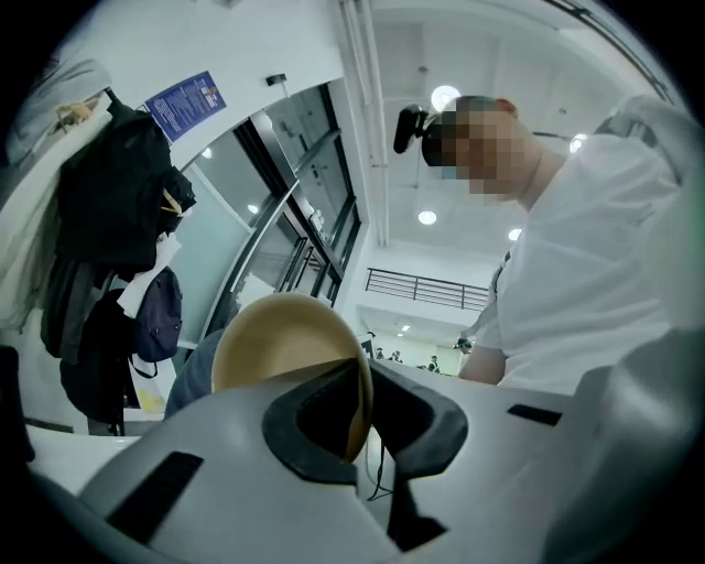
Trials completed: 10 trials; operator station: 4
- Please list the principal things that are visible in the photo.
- The photo shows a gripper, a tan container, a person in a white shirt, hanging clothes and bags, a blue sign, dark-framed glass panels, a railing and ceiling lights.
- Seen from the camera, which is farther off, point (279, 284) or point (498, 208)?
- Farther: point (498, 208)
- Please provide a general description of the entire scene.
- A gripper with dark jaw tips holds a tan, rounded container in a bright indoor space with white walls and ceiling lights. A person in a white shirt, whose face is pixelated, is at the right. Clothing and bags hang at the left, near dark-framed glass panels.
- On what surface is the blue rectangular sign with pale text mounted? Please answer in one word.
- Wall
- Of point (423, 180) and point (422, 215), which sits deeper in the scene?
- Looks like point (422, 215).
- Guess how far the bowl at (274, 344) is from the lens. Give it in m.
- I'd say 0.12 meters.
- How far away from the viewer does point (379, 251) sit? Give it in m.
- Point (379, 251) sits about 5.42 meters away.
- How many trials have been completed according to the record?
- 10 trials
